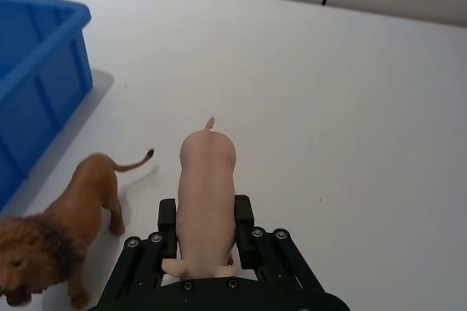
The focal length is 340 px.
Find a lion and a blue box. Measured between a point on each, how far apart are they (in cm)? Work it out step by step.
Lion: at (52, 234), depth ~ 13.8 cm
Blue box: at (9, 115), depth ~ 19.8 cm
Difference in the image plane ~ 7.2 cm
Depth difference = 19.8 - 13.8 = 6.0 cm
Straight-line distance = sqrt(difference in the image plane**2 + depth difference**2) = sqrt(7.2**2 + 6.0**2) = 9.4 cm
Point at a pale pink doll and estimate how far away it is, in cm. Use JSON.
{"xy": [207, 187], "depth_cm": 15.8}
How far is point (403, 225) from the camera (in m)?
0.21
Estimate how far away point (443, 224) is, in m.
0.21
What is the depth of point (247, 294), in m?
0.11
